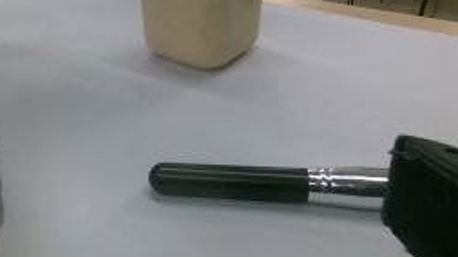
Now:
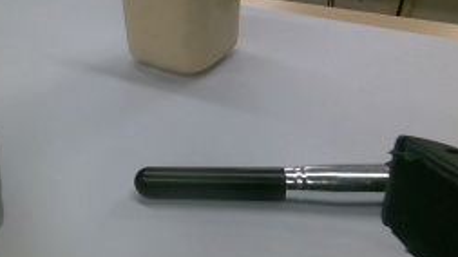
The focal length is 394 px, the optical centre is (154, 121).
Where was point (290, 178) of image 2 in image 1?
[313, 180]
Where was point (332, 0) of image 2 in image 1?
[351, 0]
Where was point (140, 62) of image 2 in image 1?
[157, 55]
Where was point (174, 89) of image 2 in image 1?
[191, 84]
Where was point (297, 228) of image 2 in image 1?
[319, 233]
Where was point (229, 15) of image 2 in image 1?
[250, 9]
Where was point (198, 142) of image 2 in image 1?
[215, 138]
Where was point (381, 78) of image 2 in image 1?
[408, 80]
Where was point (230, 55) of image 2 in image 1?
[250, 50]
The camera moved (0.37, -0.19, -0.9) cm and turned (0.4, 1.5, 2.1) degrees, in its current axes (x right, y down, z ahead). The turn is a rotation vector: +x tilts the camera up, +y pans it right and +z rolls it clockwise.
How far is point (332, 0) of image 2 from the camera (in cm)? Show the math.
Same point in image 1: (351, 0)
Lens distortion: small
Corrected for the turn = (351, 0) rotated by (-0.4, -1.5, -2.1) degrees = (333, -2)
Shift in y = -2 - 0 = -2 px, too small to triangulate
Depth ≈ 140.2 cm
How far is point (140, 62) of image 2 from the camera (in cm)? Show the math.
Same point in image 1: (157, 55)
Lens distortion: small
Corrected for the turn = (157, 55) rotated by (-0.4, -1.5, -2.1) degrees = (144, 58)
Shift in x = 144 - 140 = 4 px, too small to triangulate
Depth ≈ 36.2 cm
